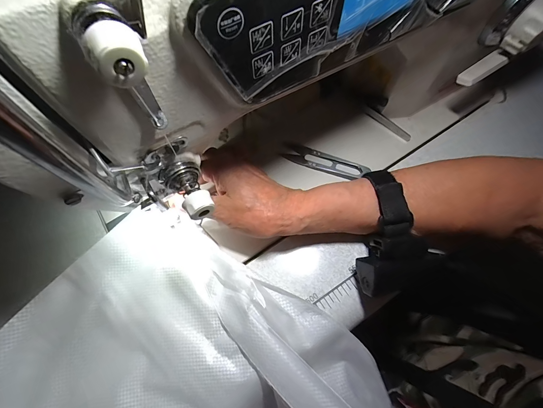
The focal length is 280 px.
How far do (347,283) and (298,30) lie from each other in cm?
21.5

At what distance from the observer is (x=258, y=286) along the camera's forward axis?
9.62 inches

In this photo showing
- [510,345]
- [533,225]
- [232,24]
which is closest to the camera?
[232,24]

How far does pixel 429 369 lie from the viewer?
0.359m

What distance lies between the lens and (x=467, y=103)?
0.321 metres

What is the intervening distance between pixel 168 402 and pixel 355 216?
22.0 centimetres

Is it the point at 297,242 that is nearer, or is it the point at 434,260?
the point at 434,260

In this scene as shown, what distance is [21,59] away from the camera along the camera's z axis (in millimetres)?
90

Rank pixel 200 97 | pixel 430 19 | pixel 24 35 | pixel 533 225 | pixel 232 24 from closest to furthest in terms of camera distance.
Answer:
pixel 24 35
pixel 232 24
pixel 200 97
pixel 430 19
pixel 533 225

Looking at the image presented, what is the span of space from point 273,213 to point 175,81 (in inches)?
5.09

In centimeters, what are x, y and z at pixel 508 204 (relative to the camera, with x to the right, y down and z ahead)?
(19.4, 0.0, 22.7)

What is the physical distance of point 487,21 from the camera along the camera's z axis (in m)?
0.232

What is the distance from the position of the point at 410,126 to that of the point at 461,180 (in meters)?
0.114

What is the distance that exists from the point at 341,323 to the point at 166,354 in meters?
0.156

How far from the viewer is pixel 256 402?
0.232 metres

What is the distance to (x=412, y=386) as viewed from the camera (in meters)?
0.351

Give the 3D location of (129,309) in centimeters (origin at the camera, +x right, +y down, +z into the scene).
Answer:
(-13.0, 9.7, 25.3)

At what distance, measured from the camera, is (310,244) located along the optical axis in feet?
0.914

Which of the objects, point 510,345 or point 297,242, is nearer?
point 297,242

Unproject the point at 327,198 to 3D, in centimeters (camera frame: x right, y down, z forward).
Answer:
(4.7, -0.5, 23.5)

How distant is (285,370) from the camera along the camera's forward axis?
0.214 meters

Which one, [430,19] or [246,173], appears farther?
[246,173]

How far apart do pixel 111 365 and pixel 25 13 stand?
0.847 feet
